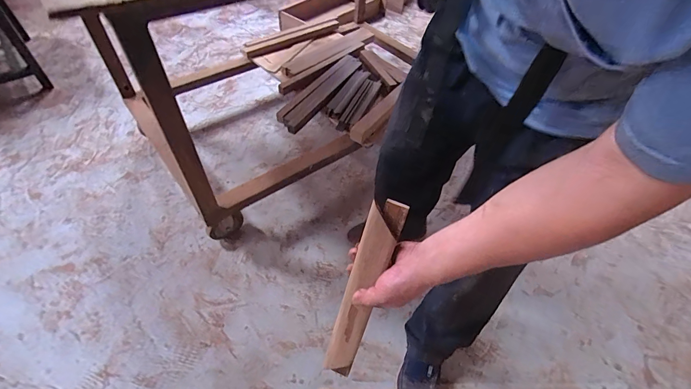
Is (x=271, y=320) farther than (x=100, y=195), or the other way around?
(x=100, y=195)

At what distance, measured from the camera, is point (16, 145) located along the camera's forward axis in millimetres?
1276

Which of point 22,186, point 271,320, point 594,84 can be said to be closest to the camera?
point 594,84

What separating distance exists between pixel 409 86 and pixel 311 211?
665mm

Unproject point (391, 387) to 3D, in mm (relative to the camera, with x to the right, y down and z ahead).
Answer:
(113, 472, 830)

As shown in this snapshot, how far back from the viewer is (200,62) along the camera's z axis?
1714 millimetres

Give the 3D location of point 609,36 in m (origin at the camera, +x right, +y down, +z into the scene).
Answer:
(0.163, -0.097, 0.209)

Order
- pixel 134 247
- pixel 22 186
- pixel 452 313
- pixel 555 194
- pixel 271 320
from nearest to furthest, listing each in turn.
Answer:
pixel 555 194 → pixel 452 313 → pixel 271 320 → pixel 134 247 → pixel 22 186

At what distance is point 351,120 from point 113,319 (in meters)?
0.902

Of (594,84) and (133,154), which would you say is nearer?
(594,84)

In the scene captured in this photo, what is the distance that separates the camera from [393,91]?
119.8 centimetres

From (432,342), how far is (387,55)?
143.0 centimetres

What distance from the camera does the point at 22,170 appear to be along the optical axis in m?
1.196

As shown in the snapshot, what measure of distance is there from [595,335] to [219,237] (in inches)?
44.52

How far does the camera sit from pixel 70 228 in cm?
107.2

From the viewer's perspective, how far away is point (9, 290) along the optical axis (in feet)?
3.070

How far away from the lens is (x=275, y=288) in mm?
991

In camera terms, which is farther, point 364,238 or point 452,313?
point 452,313

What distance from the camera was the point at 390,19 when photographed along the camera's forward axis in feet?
6.921

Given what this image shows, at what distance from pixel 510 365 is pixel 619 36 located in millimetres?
927

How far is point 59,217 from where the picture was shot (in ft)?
3.605

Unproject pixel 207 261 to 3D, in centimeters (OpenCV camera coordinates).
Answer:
(-42.3, 20.4, 103.5)

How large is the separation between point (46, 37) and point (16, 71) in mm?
417
